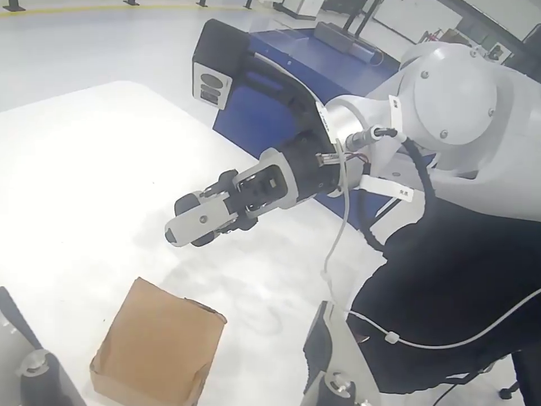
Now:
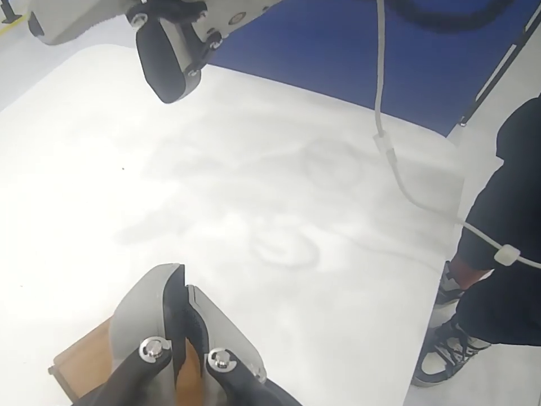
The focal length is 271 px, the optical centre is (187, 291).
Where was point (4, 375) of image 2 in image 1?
[41, 307]
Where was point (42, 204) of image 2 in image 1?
[84, 186]
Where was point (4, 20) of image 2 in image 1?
[6, 5]
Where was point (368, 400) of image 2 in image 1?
[303, 367]
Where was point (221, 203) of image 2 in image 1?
hidden
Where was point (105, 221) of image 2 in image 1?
[137, 215]
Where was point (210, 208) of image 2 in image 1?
hidden
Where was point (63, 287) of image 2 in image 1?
[100, 253]
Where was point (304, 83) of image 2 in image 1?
hidden
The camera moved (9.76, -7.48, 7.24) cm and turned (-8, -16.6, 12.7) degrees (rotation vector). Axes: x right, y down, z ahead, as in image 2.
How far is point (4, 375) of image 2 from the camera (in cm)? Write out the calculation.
Match in image 1: (41, 307)
Lens distortion: too large to triangulate
Depth ≈ 23.0 cm
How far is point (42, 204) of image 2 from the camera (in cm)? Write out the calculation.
Match in image 1: (84, 186)
Lens distortion: small
With the camera's turn undone = (84, 186) rotated by (8, 16.6, -12.7) degrees = (139, 167)
Shift in x = 139 − 42 = 97 px
Pixels from centre = 139 − 187 = -48 px
Depth = (focal length × move right − pixels from centre × move ahead) / shift = (271 × 9.76 − (-48) × 7.24) / 97 = (2644.96 − (-347.52)) / 97 = 2992.48 / 97 = 30.9 cm
